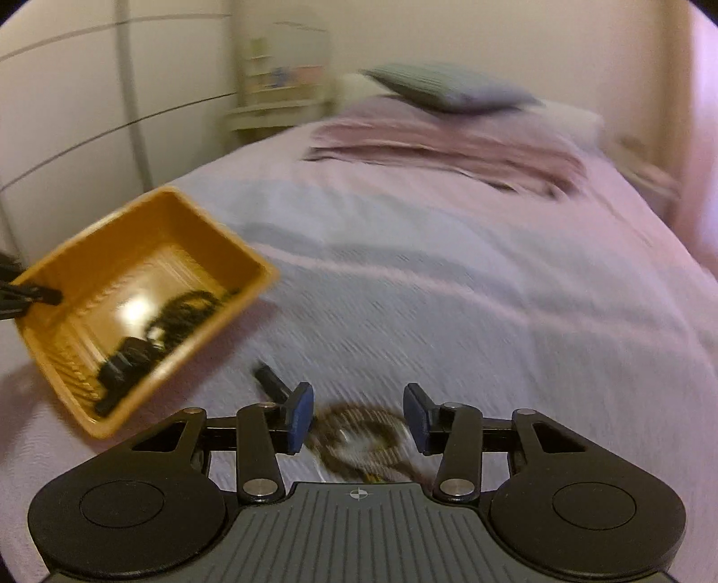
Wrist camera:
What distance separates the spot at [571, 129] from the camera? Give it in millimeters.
1306 millimeters
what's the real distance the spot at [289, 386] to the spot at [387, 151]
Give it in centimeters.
73.0 centimeters
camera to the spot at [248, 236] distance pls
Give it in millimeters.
499 millimeters
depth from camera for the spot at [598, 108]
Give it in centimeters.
127.6 centimeters
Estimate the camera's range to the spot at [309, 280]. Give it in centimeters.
40.8 centimeters
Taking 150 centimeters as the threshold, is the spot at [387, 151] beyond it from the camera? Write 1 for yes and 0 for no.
0
